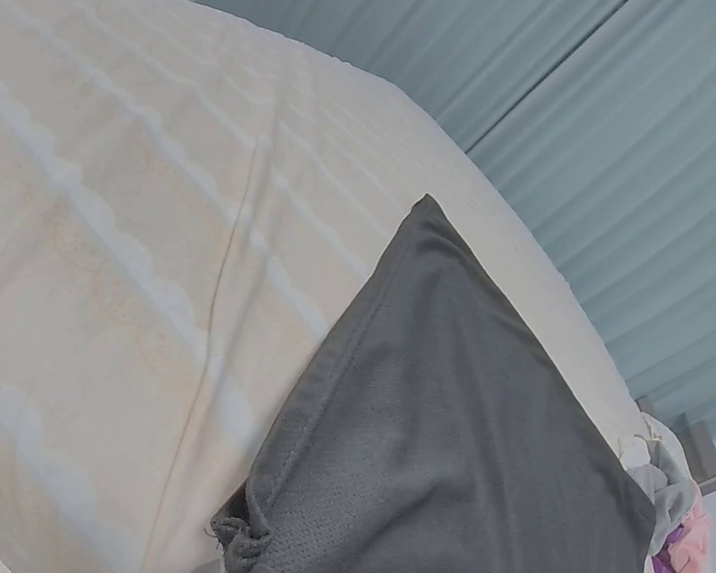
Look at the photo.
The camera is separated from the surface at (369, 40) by 1616 millimeters.
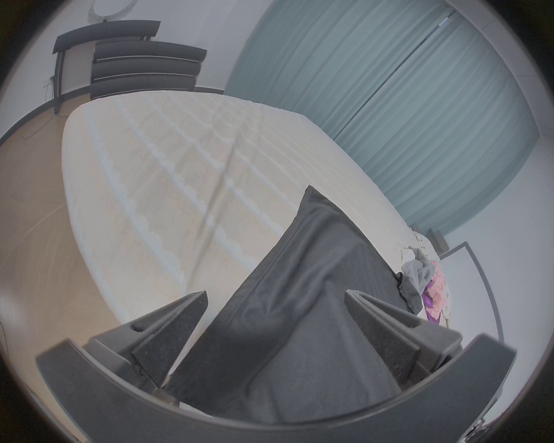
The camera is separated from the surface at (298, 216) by 277 millimeters.
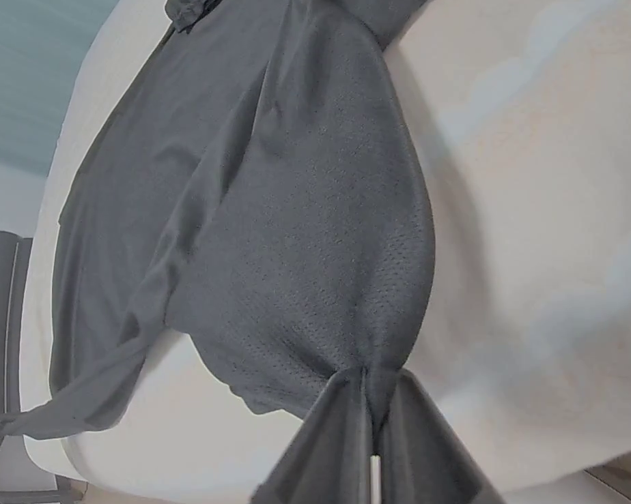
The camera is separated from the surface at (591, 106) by 81 millimeters.
